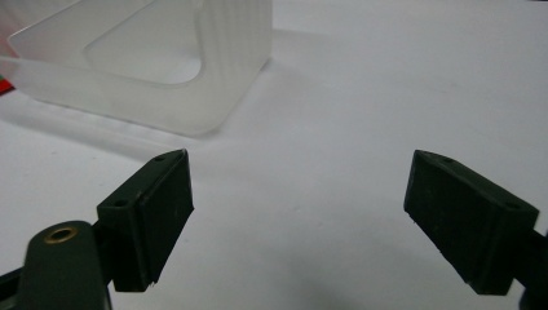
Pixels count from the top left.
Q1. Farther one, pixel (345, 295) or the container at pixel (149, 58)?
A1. the container at pixel (149, 58)

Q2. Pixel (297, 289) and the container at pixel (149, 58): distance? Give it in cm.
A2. approximately 21.7 centimeters

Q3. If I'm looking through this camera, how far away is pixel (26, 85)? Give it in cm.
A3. approximately 23.6 centimeters

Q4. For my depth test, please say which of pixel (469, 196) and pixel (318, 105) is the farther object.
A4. pixel (318, 105)

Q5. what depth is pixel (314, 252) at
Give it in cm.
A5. approximately 14.7 centimeters

